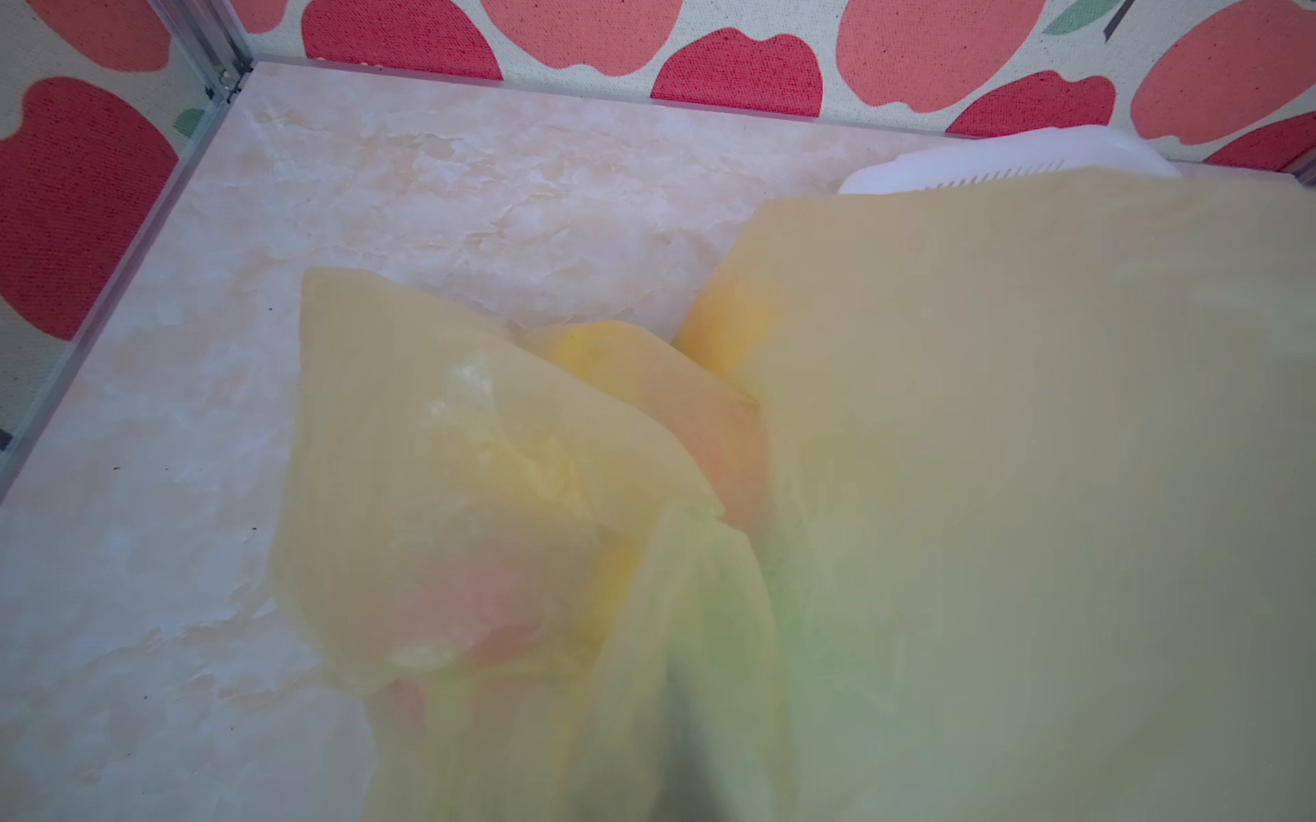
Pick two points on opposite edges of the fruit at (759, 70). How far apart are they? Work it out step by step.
Real span ≈ 16.0 cm
Edges: (667, 60), (821, 78)
Span in pixels = √((821 − 667)² + (78 − 60)²) = 155 px
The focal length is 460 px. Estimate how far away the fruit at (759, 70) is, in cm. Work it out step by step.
Distance from the camera = focal length × real span / span in pixels = 460 × 16.0 / 155 = 47.5 cm
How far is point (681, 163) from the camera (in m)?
0.421
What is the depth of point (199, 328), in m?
0.300
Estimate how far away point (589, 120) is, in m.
0.432
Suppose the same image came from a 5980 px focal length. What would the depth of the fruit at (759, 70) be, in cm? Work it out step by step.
Distance from the camera = focal length × real span / span in pixels = 5980 × 16.0 / 155 = 617.3 cm
